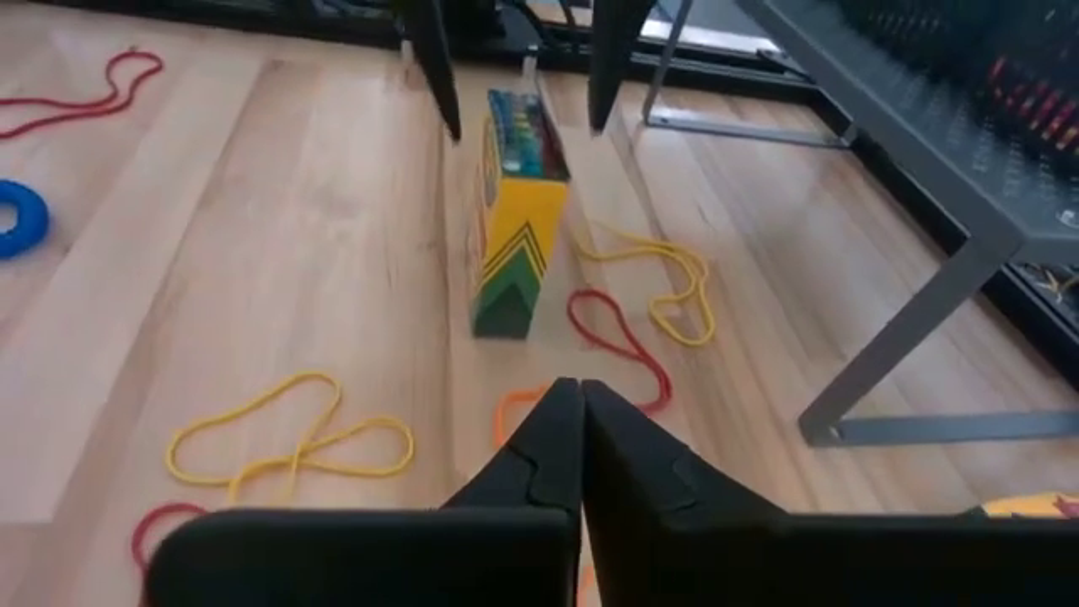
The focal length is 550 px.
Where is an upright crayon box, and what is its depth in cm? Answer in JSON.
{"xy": [511, 213], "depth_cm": 21.9}
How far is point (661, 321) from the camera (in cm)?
30.6
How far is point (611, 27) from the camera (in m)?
0.21
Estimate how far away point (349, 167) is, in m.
0.35
